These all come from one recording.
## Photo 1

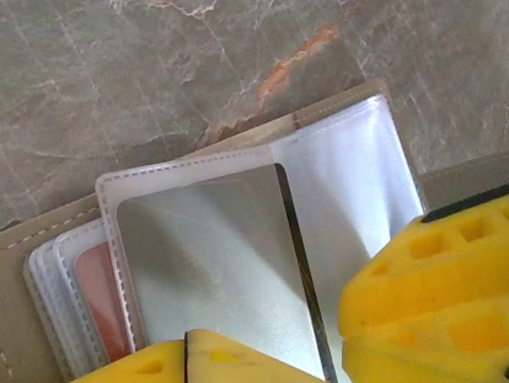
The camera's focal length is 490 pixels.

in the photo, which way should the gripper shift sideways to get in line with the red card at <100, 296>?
left
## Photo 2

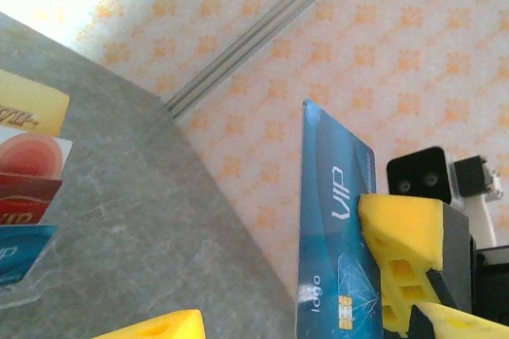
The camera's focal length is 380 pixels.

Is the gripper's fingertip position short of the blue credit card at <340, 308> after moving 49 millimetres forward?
No
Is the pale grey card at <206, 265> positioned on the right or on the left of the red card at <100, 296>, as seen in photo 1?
right
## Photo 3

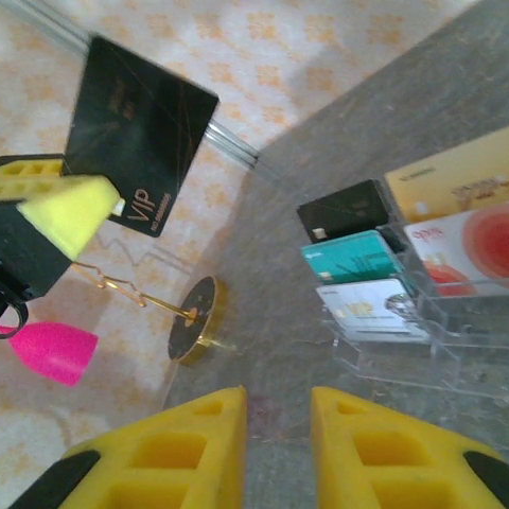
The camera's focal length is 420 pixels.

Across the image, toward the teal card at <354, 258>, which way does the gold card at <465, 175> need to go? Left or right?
left
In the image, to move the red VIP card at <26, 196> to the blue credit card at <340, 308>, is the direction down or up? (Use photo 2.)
down
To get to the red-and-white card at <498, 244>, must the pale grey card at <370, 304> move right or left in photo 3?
right
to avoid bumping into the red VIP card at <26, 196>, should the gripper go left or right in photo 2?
right
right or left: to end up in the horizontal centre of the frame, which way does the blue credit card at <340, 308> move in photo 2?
left
